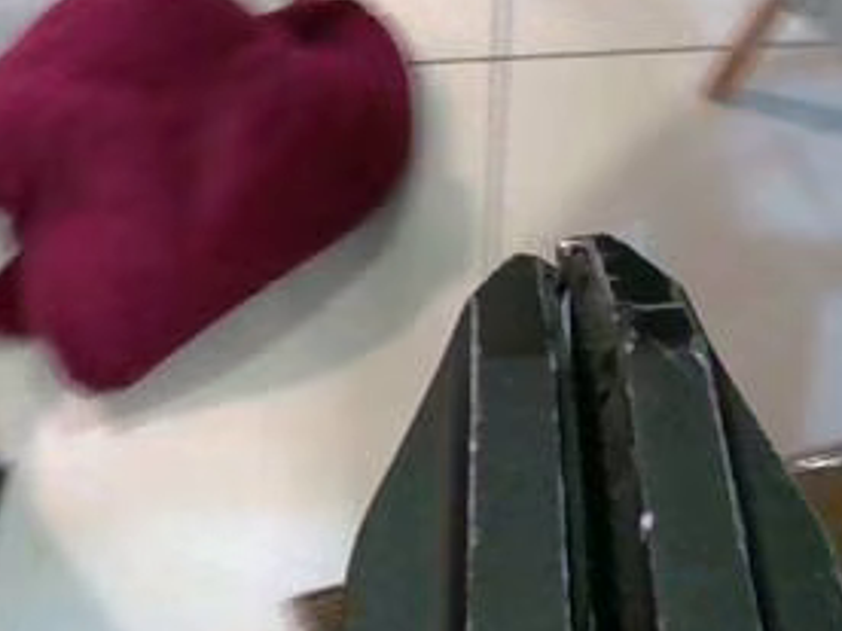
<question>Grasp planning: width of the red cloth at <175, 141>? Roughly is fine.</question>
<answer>Maybe 34 cm.</answer>
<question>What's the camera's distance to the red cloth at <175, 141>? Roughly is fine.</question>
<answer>Looks like 87 cm.</answer>
